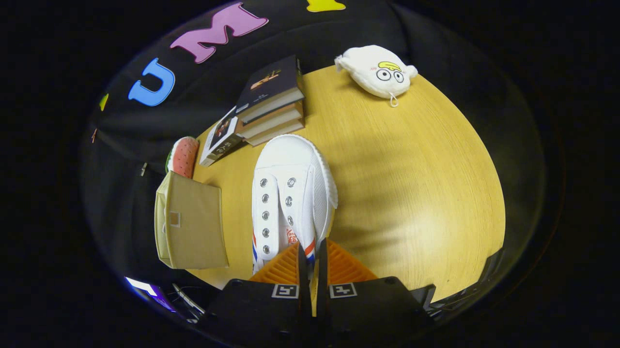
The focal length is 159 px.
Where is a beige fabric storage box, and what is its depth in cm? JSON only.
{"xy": [191, 222], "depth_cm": 28.7}
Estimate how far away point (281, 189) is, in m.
0.144
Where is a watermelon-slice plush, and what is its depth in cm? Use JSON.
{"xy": [183, 155], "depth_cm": 52.1}
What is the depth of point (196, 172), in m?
0.550
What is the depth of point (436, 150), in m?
0.224
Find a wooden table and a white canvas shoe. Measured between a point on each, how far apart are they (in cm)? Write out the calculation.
Wooden table: at (412, 192), depth ≈ 22.6 cm
White canvas shoe: at (290, 192), depth ≈ 13.8 cm
Offset across the image ≈ 18.2 cm
Depth offset = 22.6 - 13.8 = 8.8 cm
Total distance = sqrt(offset across the image^2 + depth offset^2) = sqrt(18.2^2 + 8.8^2) = 20.2 cm
